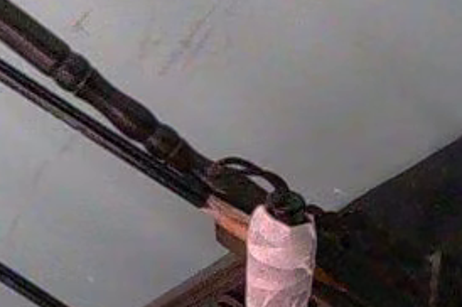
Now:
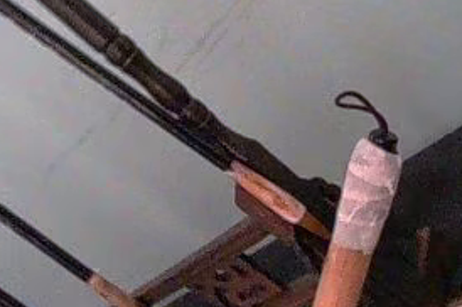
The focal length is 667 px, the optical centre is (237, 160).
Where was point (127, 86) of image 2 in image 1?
[81, 114]
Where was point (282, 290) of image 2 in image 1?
out of view
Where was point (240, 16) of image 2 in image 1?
[226, 13]
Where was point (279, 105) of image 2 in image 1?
[273, 108]
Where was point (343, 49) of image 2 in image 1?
[341, 47]
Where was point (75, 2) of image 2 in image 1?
[15, 18]
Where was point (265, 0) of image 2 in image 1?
out of view
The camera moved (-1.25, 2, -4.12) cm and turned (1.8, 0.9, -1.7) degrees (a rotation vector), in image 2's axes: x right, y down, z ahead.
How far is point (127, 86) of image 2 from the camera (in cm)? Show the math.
In image 1: (81, 114)
Lens distortion: small
Corrected for the turn = (81, 114) rotated by (-1.8, -0.9, 1.7) degrees = (71, 130)
Parallax in x = 71 − 127 = -56 px
Pixels from centre = 71 − 237 = -166 px
Depth = (focal length × move right − pixels from centre × move ahead) ÷ parallax = (667 × (-1.25) − (-166) × (-4.12)) ÷ (-56) = (-833.75 − 683.92) ÷ (-56) = -1517.67 ÷ (-56) = 27.1 cm
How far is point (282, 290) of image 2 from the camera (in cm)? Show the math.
In image 1: out of view, so can't triangulate
Estimated depth ≈ 35.3 cm
